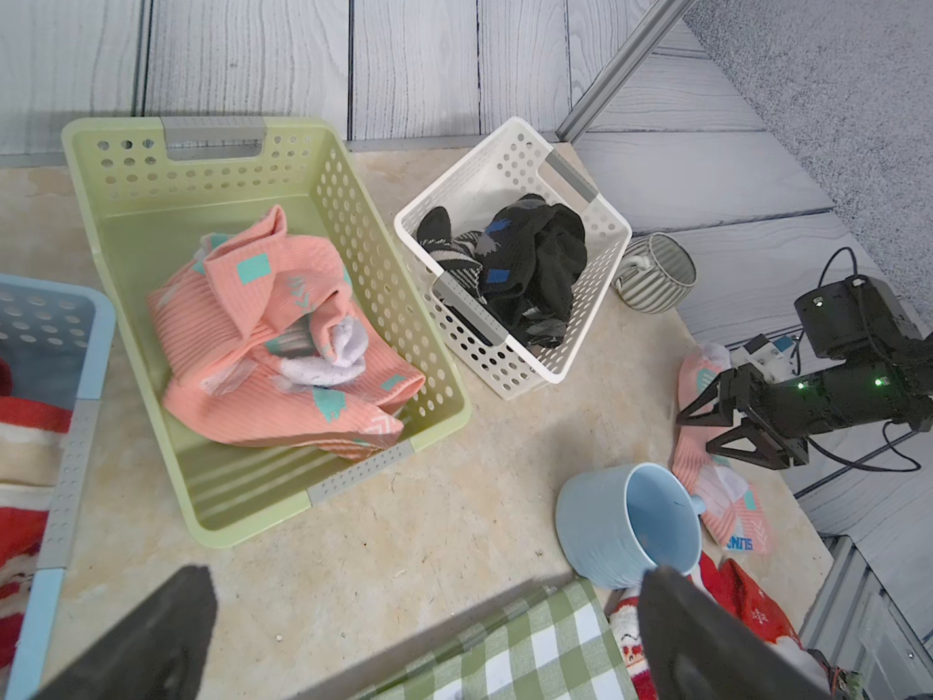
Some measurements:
<question>From the point of view of a person staring straight into this camera, is the blue basket located at (50,321) toward their left or right?</question>
<answer>right</answer>
<question>Which image half, left or right, should the arm drop a lid in so it is on the other side from the part of the green basket located at (159,195)?</question>
<answer>right</answer>
